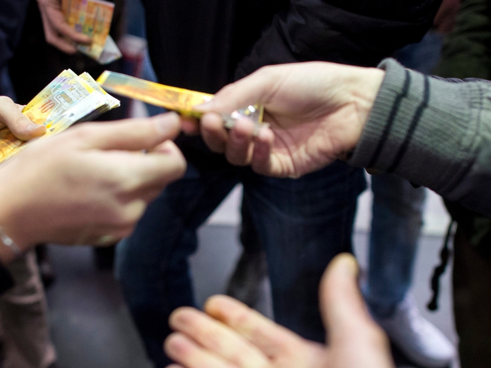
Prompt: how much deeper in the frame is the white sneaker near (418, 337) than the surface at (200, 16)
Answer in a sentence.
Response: Behind the surface at (200, 16), at a greater camera distance, sits the white sneaker near (418, 337), by 404 millimetres.

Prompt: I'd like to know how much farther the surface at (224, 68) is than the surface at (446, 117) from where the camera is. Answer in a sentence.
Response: The difference in camera distance, the surface at (224, 68) minus the surface at (446, 117), is 176 millimetres.

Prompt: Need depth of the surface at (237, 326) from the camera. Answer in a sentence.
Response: The depth of the surface at (237, 326) is 419 millimetres.

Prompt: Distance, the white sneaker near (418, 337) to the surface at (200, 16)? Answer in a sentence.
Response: A string stretched from the white sneaker near (418, 337) to the surface at (200, 16) would measure 678 millimetres.

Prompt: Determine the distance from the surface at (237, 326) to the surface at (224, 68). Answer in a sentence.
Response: Measured in 3D, the distance from the surface at (237, 326) to the surface at (224, 68) is 302 millimetres.

